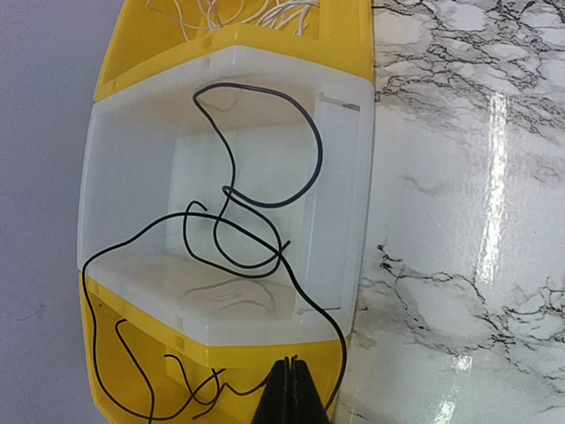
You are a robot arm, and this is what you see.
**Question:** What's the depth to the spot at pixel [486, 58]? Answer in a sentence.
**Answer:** From where the picture was taken, the spot at pixel [486, 58] is about 12 cm away.

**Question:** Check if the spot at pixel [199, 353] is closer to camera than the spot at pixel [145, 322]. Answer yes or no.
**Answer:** Yes.

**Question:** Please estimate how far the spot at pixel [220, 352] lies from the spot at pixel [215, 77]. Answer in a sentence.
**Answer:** The real-world distance between the spot at pixel [220, 352] and the spot at pixel [215, 77] is approximately 11 cm.

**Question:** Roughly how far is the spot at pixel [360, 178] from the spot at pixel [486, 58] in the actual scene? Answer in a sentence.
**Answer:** The distance from the spot at pixel [360, 178] to the spot at pixel [486, 58] is 10 cm.

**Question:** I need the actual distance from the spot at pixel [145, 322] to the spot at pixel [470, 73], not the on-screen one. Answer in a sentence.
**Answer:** The spot at pixel [470, 73] lies at a distance from the spot at pixel [145, 322] of about 21 cm.

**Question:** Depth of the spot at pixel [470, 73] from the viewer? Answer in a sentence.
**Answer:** The camera is separated from the spot at pixel [470, 73] by 13 cm.

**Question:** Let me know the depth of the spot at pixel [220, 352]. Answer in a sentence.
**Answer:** From where the picture was taken, the spot at pixel [220, 352] is about 11 cm away.

